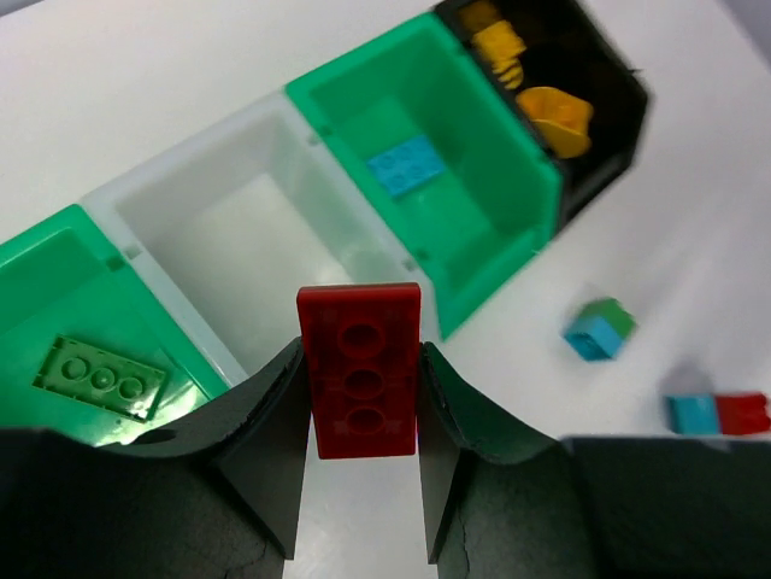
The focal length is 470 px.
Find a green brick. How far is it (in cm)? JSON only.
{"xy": [78, 370], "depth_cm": 26.9}
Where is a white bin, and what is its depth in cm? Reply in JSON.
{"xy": [242, 216], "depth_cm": 32.2}
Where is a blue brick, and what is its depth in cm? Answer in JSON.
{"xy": [411, 163], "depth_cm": 34.4}
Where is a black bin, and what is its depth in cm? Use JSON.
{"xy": [566, 54], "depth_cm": 37.7}
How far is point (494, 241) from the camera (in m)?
0.374
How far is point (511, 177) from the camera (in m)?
0.331
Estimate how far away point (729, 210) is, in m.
0.467
